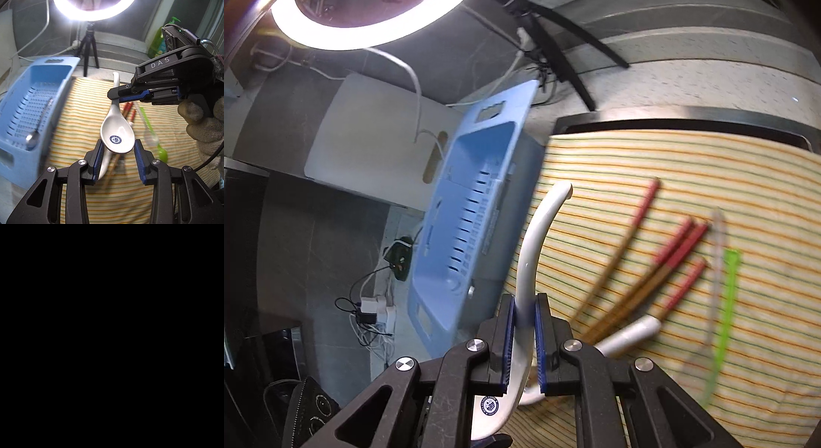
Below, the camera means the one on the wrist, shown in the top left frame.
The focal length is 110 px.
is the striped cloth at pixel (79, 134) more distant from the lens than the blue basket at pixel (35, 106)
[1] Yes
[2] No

2

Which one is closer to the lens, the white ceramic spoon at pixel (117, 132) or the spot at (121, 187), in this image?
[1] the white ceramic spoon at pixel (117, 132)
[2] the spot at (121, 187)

1

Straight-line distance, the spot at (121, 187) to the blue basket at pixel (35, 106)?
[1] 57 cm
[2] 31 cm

2

